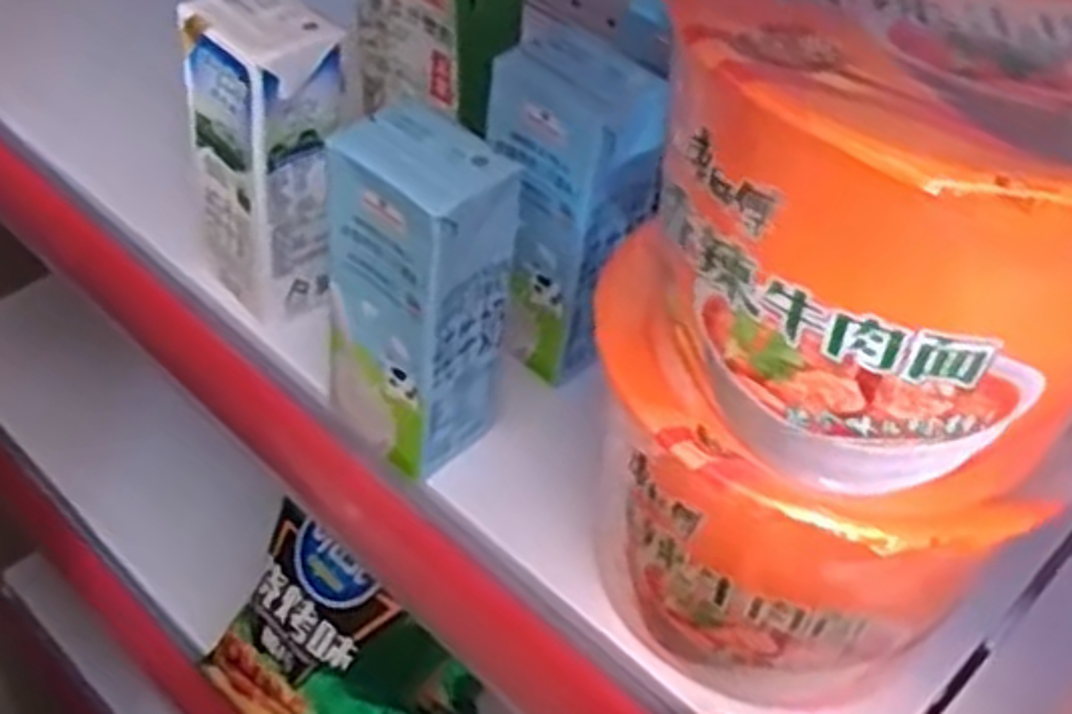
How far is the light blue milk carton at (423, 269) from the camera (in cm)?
41.3
